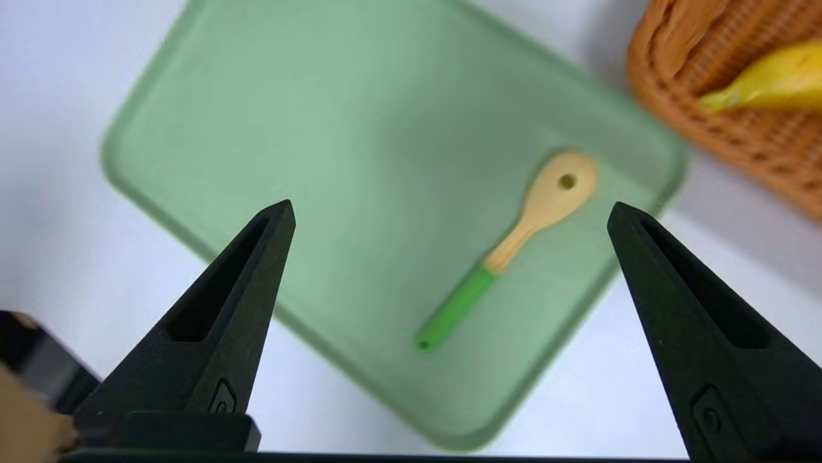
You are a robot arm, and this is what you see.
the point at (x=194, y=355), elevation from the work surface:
239 mm.
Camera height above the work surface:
303 mm.
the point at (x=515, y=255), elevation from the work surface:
0 mm.
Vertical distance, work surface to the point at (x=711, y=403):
220 mm.
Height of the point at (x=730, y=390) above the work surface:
225 mm.
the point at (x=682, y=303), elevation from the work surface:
213 mm.
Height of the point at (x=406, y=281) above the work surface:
0 mm.
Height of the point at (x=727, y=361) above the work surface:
225 mm.
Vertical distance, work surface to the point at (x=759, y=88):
39 mm.
